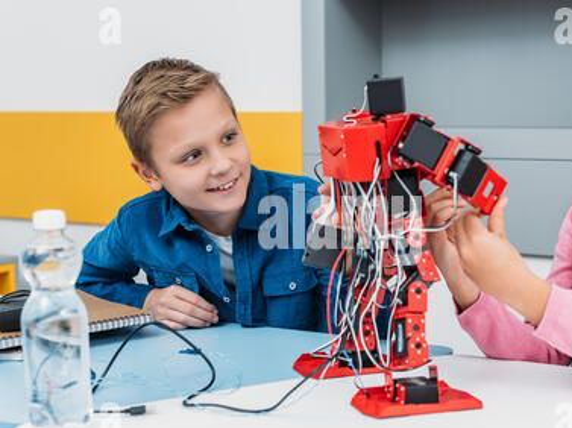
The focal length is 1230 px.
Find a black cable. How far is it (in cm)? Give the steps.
Location: (199, 392)
Edge pixels: (105, 368), (296, 389)
Size in pixels = sqrt((296 - 105)^2 + (389 - 368)^2) = 192 px
Actual size ≈ 18.3 cm
Distance = focal length * actual size / size in pixels = 1230 * 18.3 / 192 = 117.2 cm
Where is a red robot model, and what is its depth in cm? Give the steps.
Location: (389, 248)
Edge pixels: (380, 415), (395, 78)
Size in pixels = sqrt((395 - 380)^2 + (415 - 78)^2) = 337 px
Actual size ≈ 32.6 cm
Distance = focal length * actual size / size in pixels = 1230 * 32.6 / 337 = 119.0 cm
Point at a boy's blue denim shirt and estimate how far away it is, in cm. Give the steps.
Location: (199, 257)
Edge pixels: (84, 251), (339, 278)
Size in pixels = sqrt((339 - 84)^2 + (278 - 251)^2) = 256 px
Actual size ≈ 34.1 cm
Distance = focal length * actual size / size in pixels = 1230 * 34.1 / 256 = 163.8 cm
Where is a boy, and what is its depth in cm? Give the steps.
Location: (199, 214)
Edge pixels: (144, 66), (242, 324)
Size in pixels = sqrt((242 - 144)^2 + (324 - 66)^2) = 276 px
Actual size ≈ 36.1 cm
Distance = focal length * actual size / size in pixels = 1230 * 36.1 / 276 = 160.9 cm
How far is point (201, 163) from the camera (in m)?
1.567
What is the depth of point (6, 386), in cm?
128.1
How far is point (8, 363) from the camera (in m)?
1.361
